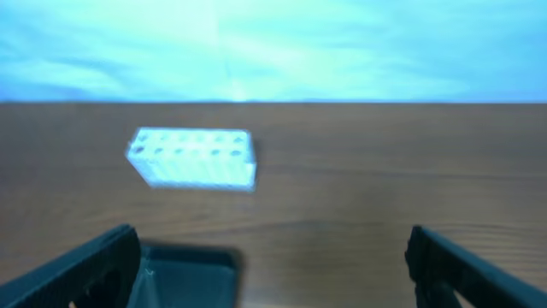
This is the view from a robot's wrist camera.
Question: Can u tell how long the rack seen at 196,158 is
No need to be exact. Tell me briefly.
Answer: Roughly 19 cm at its longest.

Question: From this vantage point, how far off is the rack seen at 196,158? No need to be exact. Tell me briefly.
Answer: About 42 cm.

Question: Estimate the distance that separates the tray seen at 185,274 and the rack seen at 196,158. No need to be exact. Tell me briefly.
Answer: Close to 16 cm.

